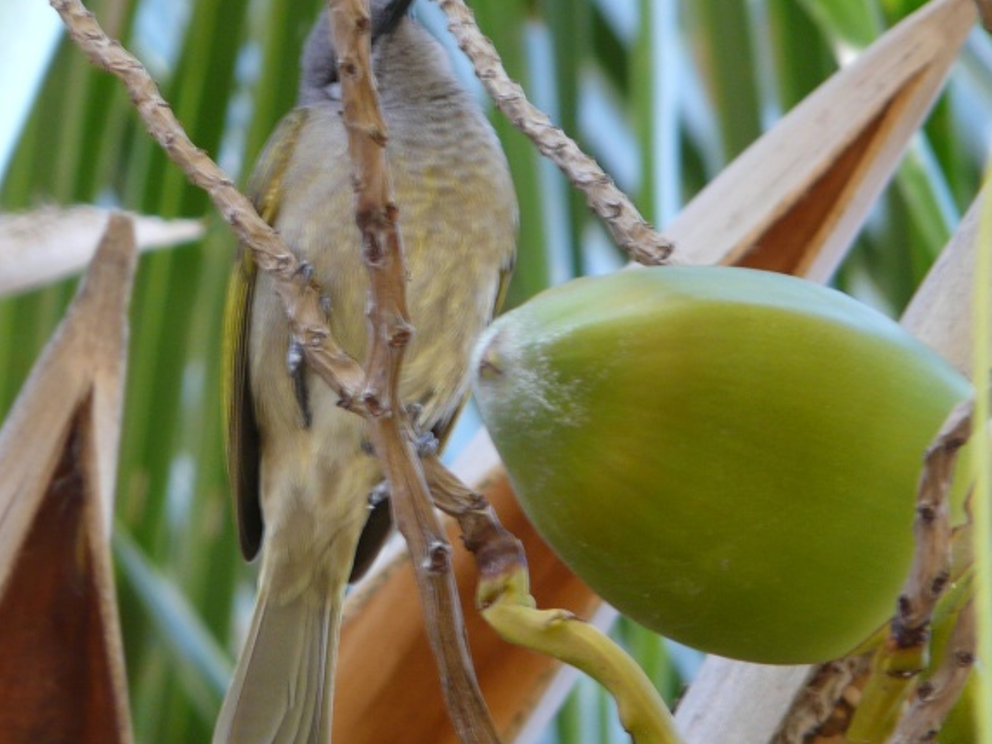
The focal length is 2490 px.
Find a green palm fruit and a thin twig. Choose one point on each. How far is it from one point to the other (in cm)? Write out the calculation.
Green palm fruit: at (718, 451), depth ≈ 35.2 cm
Thin twig: at (512, 91), depth ≈ 45.4 cm
Gap in the image plane ≈ 6.2 cm
Depth gap = 45.4 - 35.2 = 10.2 cm
Distance = sqrt(gap in the image plane^2 + depth gap^2) = sqrt(6.2^2 + 10.2^2) = 11.9 cm
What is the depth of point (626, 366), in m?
0.353
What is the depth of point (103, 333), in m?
0.442
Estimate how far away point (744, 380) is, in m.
0.353
